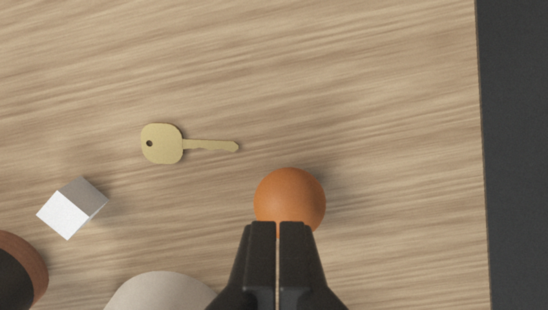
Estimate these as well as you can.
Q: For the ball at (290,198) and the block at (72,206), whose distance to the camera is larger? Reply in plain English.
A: The block, I'd say.
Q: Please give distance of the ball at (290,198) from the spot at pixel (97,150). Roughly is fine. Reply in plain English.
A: Best guess: 12 centimetres.
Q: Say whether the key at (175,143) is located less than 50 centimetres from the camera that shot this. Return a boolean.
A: true
